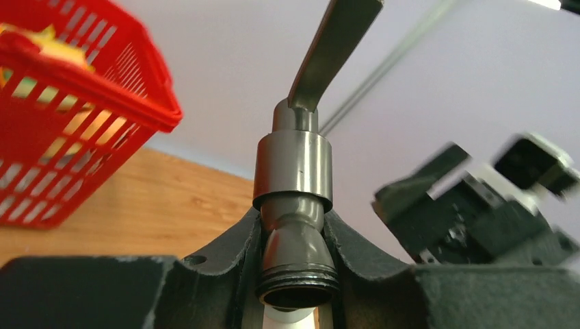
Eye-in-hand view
Prompt: How much distance separates the camera from the point at column 87, row 137? Roughly is fine.
Response: approximately 305 mm

Prompt: Find the real distance, not the image one, between the point at column 248, row 183 and the point at column 384, row 287. Roughly is fine.
Response: approximately 931 mm

Prompt: Quick sanity check: the point at column 201, row 188 more than 1000 mm out from the camera? Reply YES or NO.
Response: NO

Prompt: Estimate the distance that separates the point at column 272, row 223 and the point at column 104, row 200. Roughly is fine.
Response: approximately 503 mm

